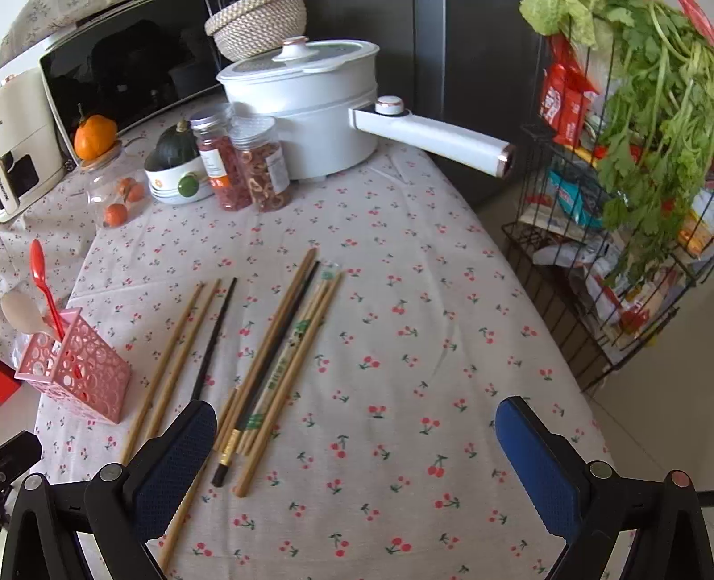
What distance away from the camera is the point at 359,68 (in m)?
0.353

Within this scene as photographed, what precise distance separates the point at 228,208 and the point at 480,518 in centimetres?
47.1

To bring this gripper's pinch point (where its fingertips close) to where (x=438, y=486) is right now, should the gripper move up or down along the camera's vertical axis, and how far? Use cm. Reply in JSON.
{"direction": "down", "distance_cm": 10.0}

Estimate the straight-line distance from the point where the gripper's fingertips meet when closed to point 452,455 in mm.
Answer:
142

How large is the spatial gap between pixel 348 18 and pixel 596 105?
570 mm

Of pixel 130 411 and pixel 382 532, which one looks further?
pixel 130 411

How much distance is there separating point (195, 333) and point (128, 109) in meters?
0.507

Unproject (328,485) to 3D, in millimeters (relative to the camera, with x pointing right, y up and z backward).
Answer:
(-23, -138, -219)

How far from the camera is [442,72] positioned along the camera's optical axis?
486 mm

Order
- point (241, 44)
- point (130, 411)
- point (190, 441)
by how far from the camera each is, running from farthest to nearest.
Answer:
point (241, 44) > point (130, 411) > point (190, 441)

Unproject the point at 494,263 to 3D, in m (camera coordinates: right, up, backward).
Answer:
(0.151, 0.041, -0.344)

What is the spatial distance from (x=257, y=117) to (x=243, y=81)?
0.176 ft

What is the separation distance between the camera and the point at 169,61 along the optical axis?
1.436 ft

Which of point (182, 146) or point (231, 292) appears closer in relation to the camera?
point (231, 292)

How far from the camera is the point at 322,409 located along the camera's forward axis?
260mm

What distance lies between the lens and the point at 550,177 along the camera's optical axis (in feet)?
1.265

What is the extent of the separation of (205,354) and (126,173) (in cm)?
39.3

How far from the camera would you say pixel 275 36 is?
38.7cm

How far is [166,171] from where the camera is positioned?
0.400m

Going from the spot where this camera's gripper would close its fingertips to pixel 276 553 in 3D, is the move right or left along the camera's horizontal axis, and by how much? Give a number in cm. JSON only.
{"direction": "left", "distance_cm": 6.2}

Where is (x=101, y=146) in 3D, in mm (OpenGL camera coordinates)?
(-412, 246, -364)

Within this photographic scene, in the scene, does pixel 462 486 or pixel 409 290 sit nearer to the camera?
pixel 462 486

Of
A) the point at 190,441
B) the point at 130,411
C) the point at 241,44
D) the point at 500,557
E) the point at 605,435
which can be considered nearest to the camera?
the point at 190,441

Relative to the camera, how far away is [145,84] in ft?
1.427

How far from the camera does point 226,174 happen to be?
39.4cm

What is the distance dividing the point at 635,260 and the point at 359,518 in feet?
1.120

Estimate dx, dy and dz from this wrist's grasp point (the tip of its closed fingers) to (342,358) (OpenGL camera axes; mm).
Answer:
(-16, -15, -161)
